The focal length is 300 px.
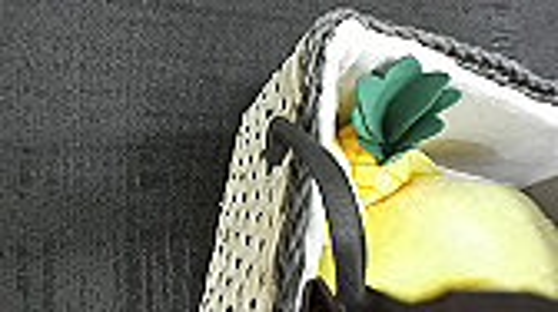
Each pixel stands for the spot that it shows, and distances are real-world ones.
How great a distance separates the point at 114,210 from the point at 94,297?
0.07m

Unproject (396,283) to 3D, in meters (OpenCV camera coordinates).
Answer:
(0.071, 0.070, 0.172)

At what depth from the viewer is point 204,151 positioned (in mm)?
305

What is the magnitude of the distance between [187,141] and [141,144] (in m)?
0.04

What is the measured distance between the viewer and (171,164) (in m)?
0.29

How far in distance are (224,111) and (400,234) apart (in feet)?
0.69

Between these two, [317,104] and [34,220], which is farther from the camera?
[34,220]

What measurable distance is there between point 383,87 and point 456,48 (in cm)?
5.2

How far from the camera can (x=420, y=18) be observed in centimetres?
43.8

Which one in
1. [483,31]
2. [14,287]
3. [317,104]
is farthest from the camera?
[483,31]

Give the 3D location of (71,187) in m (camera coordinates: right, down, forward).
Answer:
(-0.180, 0.021, 0.262)

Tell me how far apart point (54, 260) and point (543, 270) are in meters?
0.35

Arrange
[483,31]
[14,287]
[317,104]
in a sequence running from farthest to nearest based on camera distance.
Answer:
[483,31] > [14,287] > [317,104]

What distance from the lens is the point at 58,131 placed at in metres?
0.27

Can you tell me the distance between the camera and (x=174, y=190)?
289mm

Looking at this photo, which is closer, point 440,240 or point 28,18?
point 440,240

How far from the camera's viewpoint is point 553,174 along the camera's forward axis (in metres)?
0.26

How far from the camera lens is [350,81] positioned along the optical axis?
0.19m

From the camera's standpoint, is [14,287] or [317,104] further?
[14,287]

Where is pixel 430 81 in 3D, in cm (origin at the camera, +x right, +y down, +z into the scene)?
(9.1, -4.9, 17.4)

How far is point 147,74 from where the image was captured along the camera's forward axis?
0.984 ft

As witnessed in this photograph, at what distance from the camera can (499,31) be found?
19.30 inches

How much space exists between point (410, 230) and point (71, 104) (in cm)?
30.3
